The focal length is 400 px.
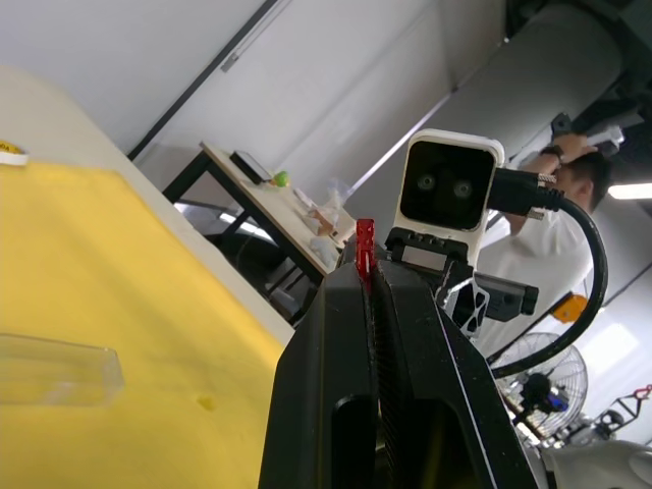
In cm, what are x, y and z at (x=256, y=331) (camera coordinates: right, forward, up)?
(-9.0, 55.9, -13.6)

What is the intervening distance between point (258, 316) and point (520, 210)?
483 millimetres

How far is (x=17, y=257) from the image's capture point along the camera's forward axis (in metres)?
0.316

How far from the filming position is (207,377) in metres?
0.383

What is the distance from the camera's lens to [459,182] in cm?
19.2

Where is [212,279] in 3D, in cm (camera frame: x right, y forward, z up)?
(-15.7, 58.0, -6.4)

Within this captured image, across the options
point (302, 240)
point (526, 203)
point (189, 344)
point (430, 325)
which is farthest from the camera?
point (302, 240)

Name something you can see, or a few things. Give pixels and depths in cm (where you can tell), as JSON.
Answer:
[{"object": "clear cover", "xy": [56, 372]}, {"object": "red fuse", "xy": [364, 248], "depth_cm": 9.3}]

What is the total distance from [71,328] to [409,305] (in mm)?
310

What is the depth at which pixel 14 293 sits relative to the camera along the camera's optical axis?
0.284 m

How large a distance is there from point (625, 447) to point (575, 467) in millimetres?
36

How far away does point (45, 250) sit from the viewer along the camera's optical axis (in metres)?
0.347

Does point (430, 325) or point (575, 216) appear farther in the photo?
point (575, 216)

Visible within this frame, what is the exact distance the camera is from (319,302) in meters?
0.075

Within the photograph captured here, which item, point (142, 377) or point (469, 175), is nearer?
point (469, 175)

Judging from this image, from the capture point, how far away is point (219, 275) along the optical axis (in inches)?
24.19

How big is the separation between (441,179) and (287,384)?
15.6cm

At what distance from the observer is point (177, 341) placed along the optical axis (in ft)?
1.283
